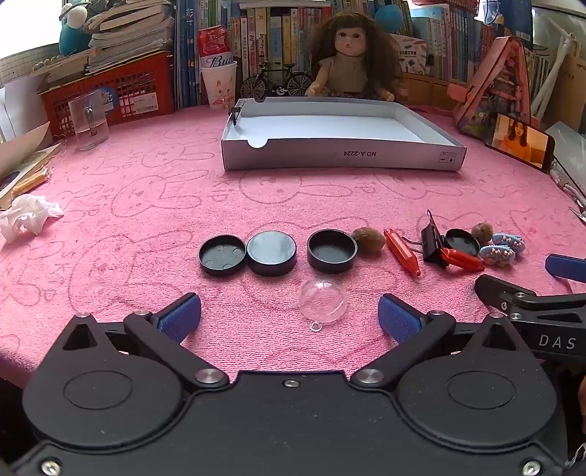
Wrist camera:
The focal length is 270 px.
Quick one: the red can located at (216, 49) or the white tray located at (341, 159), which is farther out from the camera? the red can
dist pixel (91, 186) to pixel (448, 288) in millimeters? approx. 393 mm
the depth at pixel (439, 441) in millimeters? approx. 35 mm
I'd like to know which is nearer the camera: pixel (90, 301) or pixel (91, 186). pixel (90, 301)
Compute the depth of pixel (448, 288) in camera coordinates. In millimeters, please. approx. 167 mm
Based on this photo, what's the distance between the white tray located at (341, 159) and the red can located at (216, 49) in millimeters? approx. 370 mm
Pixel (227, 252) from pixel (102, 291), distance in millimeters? approx. 100 mm
